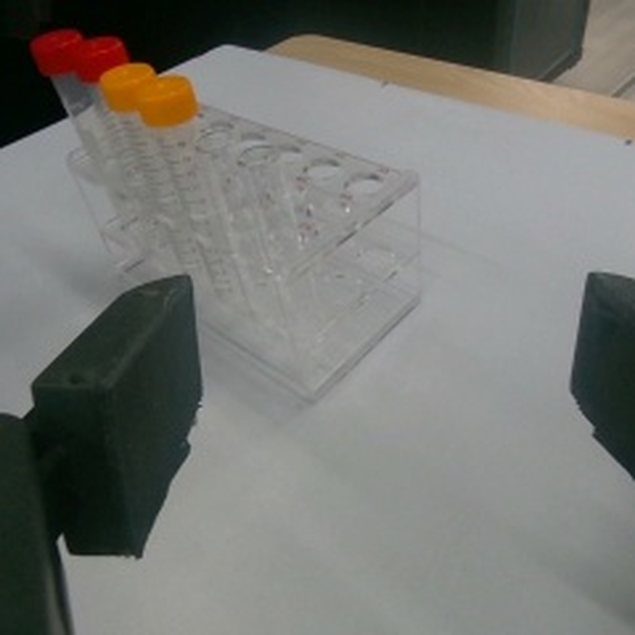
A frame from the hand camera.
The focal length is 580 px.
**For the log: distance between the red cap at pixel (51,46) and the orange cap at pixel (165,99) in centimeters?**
approximately 7.3 centimeters

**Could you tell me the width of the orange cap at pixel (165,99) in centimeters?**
approximately 2.1 centimeters

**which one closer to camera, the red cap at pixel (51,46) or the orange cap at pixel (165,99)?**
the orange cap

